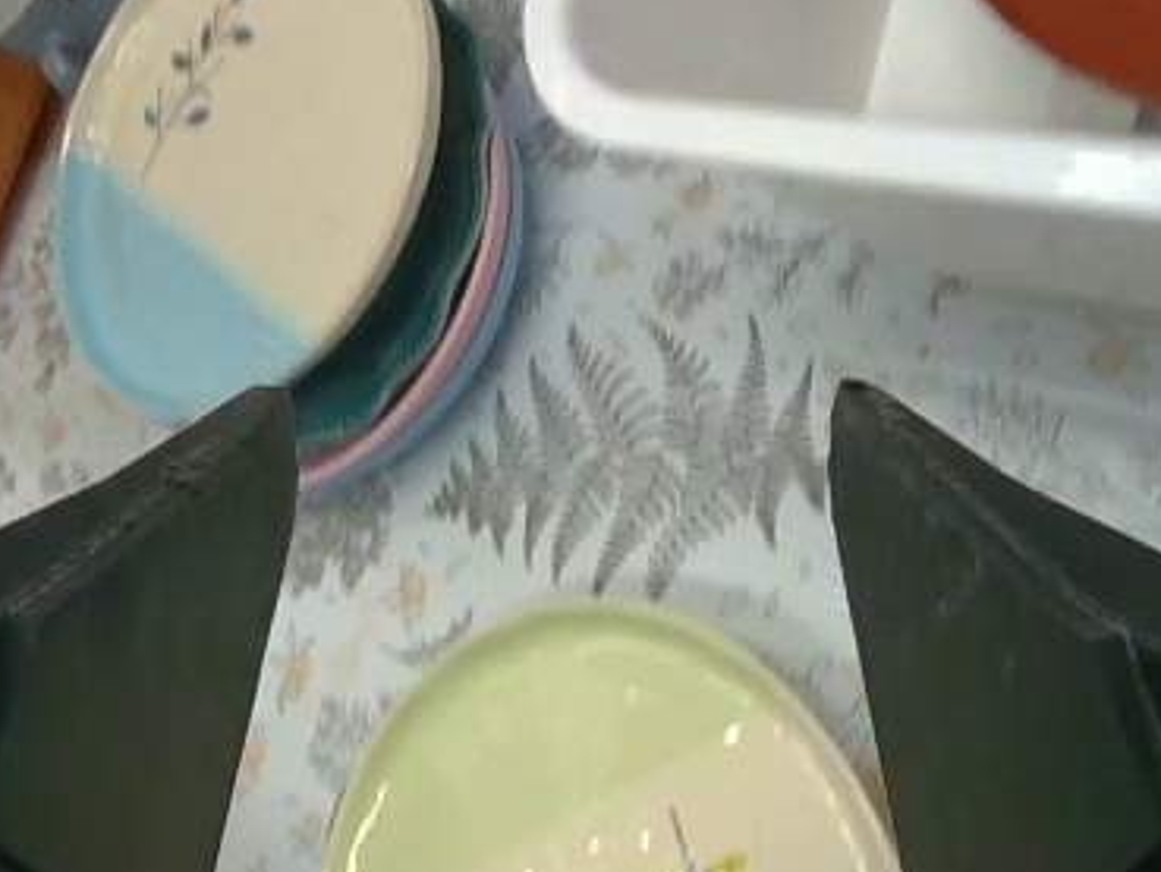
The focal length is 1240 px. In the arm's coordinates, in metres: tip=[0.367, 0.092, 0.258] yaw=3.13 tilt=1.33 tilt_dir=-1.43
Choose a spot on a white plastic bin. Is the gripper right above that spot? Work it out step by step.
White plastic bin: at (750, 1)
Spot straight below the gripper: (1041, 626)
Error right in the picture: about -0.030 m
Error up in the picture: about 0.154 m
Picture right, in the arm's axes = (cos(yaw), sin(yaw)) = (cos(3.13), sin(3.13)) = (-1.000, 0.012)
Picture up, in the arm's axes = (-sin(yaw), cos(yaw)) = (-0.012, -1.000)
Move = error right * picture right + error up * picture up = -0.030 * (-1.000, 0.012) + 0.154 * (-0.012, -1.000) = (0.028, -0.154) m
Target = tip + move = (0.367, 0.092) + (0.028, -0.154) = (0.395, -0.062) m
Distance to move = sqrt(0.028^2 + (-0.154)^2) = 0.157 m
Lined up (within 0.02 m)? 0.157 >= 0.02, so no
